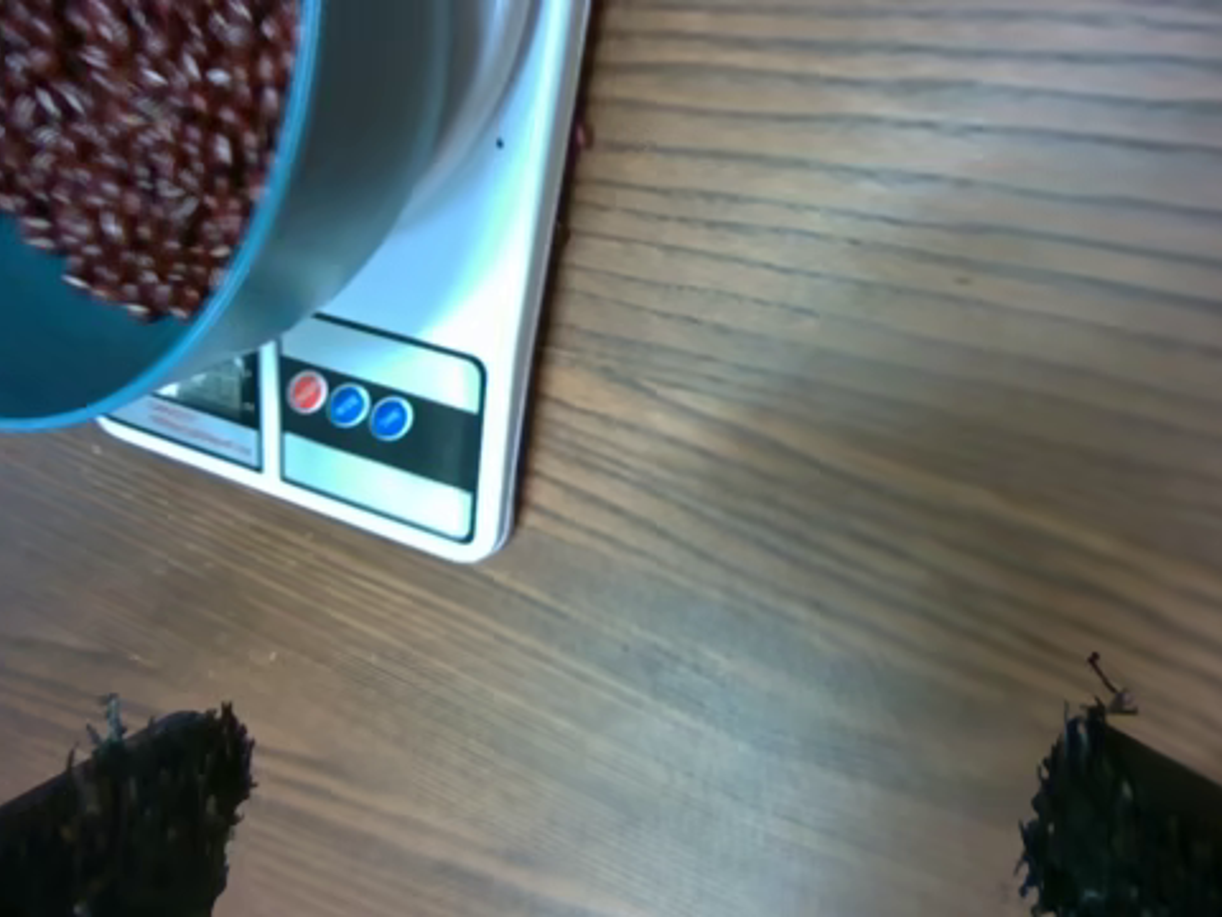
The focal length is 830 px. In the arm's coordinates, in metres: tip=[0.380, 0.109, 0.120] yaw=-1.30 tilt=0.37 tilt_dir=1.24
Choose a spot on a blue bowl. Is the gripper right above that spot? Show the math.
Blue bowl: pixel (8, 355)
Spot straight below the gripper: (801, 487)
Offset right in the image ≈ -0.160 m
Offset up in the image ≈ 0.036 m
Image right, in the arm's axes = (cos(yaw), sin(yaw)) = (cos(-1.30), sin(-1.30)) = (0.267, -0.964)
Image up, in the arm's axes = (-sin(yaw), cos(yaw)) = (0.964, 0.267)
Move = offset right · image right + offset up · image up = -0.160 · (0.267, -0.964) + 0.036 · (0.964, 0.267) = (-0.008, 0.164) m
Target = tip + move = (0.380, 0.109) + (-0.008, 0.164) = (0.372, 0.273) m
Length of the move = √((-0.008)² + 0.164²) = 0.164 m
Lined up (within 0.02 m)? 0.164 ≥ 0.02, so no
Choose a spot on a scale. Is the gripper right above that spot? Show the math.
Scale: pixel (360, 419)
Spot straight below the gripper: (801, 487)
Offset right in the image ≈ -0.121 m
Offset up in the image ≈ 0.013 m
Image right, in the arm's axes = (cos(yaw), sin(yaw)) = (cos(-1.30), sin(-1.30)) = (0.267, -0.964)
Image up, in the arm's axes = (-sin(yaw), cos(yaw)) = (0.964, 0.267)
Move = offset right · image right + offset up · image up = -0.121 · (0.267, -0.964) + 0.013 · (0.964, 0.267) = (-0.020, 0.120) m
Target = tip + move = (0.380, 0.109) + (-0.020, 0.120) = (0.360, 0.229) m
Length of the move = √((-0.020)² + 0.120²) = 0.122 m
Lined up (within 0.02 m)? 0.122 ≥ 0.02, so no
